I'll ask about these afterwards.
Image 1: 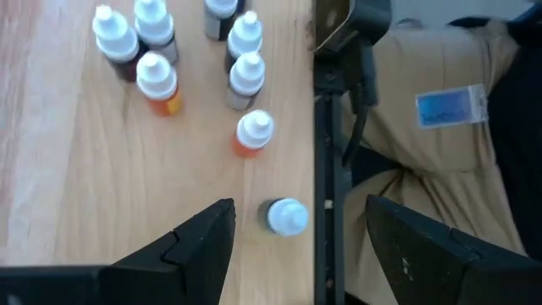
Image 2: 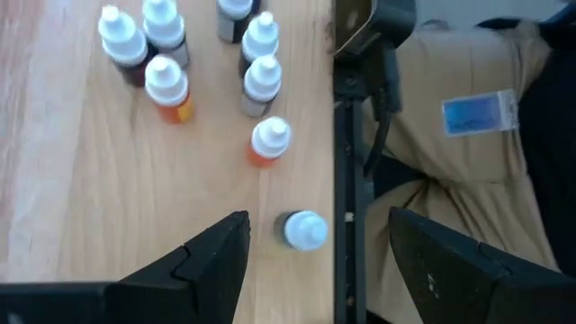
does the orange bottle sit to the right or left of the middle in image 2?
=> left
